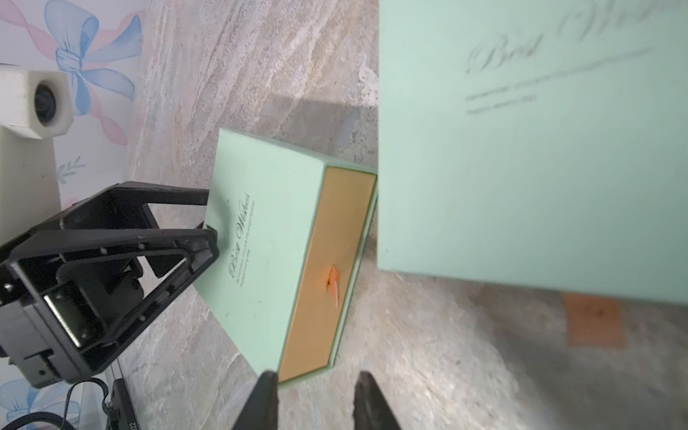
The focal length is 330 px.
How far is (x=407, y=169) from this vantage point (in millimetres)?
102

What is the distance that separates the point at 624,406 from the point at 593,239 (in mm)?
53

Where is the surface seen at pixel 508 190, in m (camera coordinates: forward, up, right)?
(0.083, 0.006, 0.039)

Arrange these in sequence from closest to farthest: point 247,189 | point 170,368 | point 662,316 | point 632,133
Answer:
point 632,133, point 662,316, point 247,189, point 170,368

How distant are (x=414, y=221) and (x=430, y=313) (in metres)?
0.048

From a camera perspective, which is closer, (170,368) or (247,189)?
(247,189)

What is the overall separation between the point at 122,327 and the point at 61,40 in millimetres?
509

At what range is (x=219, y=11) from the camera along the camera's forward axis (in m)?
0.269

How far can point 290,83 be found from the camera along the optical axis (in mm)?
197

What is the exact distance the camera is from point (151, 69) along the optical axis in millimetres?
404

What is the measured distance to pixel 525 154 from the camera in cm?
8.1

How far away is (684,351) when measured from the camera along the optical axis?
87 mm

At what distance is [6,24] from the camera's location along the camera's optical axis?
0.406 m

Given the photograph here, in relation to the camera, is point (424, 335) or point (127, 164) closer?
point (424, 335)

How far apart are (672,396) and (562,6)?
9.1 centimetres

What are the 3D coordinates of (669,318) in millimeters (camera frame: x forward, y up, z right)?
(89, -24, 80)

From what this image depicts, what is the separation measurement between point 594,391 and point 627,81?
7.7cm

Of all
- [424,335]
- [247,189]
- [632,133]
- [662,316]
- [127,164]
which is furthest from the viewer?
[127,164]

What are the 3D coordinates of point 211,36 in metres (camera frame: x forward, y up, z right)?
(0.279, 0.147, -0.118)

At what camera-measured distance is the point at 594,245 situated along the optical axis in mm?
72

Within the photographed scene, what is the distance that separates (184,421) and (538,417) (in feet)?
0.929

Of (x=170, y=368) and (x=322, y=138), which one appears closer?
(x=322, y=138)

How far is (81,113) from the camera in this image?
1.577ft
